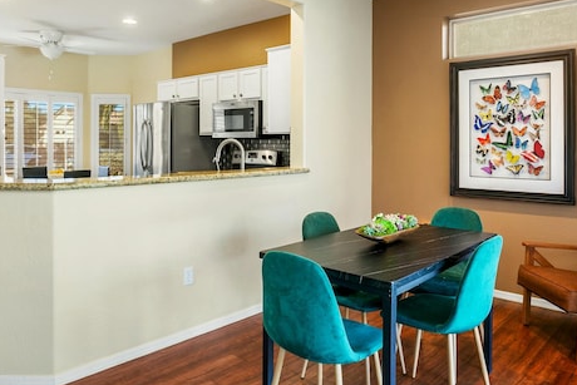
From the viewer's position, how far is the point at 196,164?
5889 mm

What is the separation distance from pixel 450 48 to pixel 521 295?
2.21 m

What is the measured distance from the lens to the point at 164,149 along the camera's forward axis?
5.78 m

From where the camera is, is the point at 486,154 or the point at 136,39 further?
the point at 136,39

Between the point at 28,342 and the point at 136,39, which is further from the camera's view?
the point at 136,39

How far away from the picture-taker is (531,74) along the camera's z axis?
3.81m

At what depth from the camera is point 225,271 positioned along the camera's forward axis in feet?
11.6

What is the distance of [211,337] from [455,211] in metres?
1.88

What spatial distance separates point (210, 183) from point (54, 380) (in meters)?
1.47

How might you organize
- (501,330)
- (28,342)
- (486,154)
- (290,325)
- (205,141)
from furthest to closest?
1. (205,141)
2. (486,154)
3. (501,330)
4. (28,342)
5. (290,325)

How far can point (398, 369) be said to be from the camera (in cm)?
283

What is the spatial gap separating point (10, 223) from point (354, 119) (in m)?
3.04

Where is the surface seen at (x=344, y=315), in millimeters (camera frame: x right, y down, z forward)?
(346, 760, 3030)

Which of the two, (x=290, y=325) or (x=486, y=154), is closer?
(x=290, y=325)

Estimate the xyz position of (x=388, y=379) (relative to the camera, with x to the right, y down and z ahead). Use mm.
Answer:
(390, 730, 1917)

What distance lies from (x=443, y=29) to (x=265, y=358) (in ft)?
11.0

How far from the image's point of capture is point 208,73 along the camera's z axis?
20.3ft

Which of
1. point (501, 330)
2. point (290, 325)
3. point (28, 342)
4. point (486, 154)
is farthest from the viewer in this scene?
point (486, 154)

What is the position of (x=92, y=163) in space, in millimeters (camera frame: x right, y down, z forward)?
(-3191, -472, 7894)

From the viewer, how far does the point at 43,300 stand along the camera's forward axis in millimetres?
2618

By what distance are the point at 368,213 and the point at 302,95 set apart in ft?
4.87

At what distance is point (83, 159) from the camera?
7889 millimetres

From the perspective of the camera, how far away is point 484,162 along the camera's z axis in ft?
13.5
